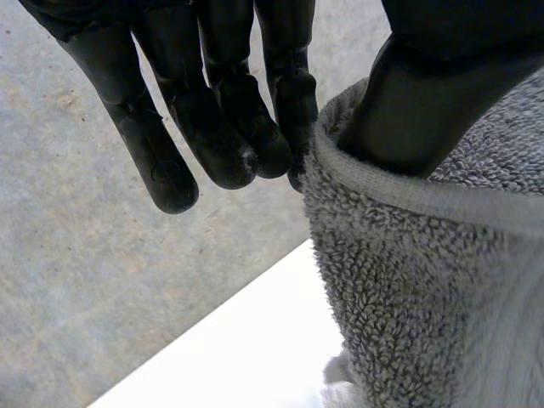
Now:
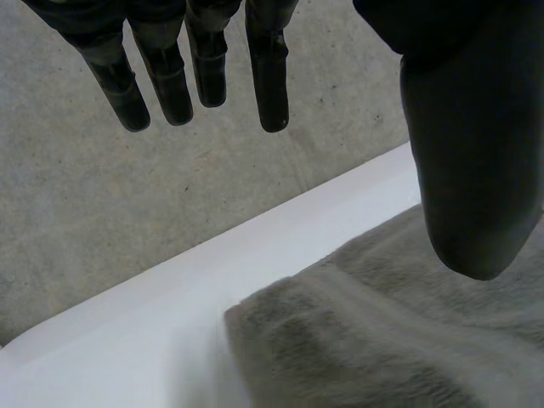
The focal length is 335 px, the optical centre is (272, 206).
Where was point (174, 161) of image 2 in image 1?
[185, 225]
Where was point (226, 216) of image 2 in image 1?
[244, 270]
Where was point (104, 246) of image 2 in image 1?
[127, 326]
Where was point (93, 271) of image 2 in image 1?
[119, 353]
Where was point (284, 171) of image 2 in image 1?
[294, 214]
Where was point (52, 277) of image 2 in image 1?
[77, 368]
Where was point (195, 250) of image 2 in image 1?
[220, 312]
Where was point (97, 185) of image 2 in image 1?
[110, 265]
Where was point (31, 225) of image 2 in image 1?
[49, 319]
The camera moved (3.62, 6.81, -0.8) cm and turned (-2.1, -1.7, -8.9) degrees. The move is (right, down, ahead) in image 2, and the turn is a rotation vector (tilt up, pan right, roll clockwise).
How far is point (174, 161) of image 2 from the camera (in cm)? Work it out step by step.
Same point in image 1: (185, 225)
Lens distortion: small
Corrected for the turn = (185, 225) rotated by (2.1, 1.7, 8.9) degrees = (195, 200)
Shift in y = 200 − 161 = 39 px
Pixels from centre = 200 − 206 = -6 px
Depth = (focal length × move down − pixels from centre × move ahead) / shift = (335 × 6.81 − (-6) × (-0.8)) / 39 = (2281.35 − 4.8) / 39 = 2276.55 / 39 = 58.4 cm
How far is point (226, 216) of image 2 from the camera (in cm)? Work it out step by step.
Same point in image 1: (244, 270)
Lens distortion: small
Corrected for the turn = (244, 270) rotated by (2.1, 1.7, 8.9) degrees = (246, 253)
Shift in y = 253 − 216 = 37 px
Pixels from centre = 253 − 206 = 47 px
Depth = (focal length × move down − pixels from centre × move ahead) / shift = (335 × 6.81 − 47 × (-0.8)) / 37 = (2281.35 − (-37.6)) / 37 = 2318.95 / 37 = 62.7 cm
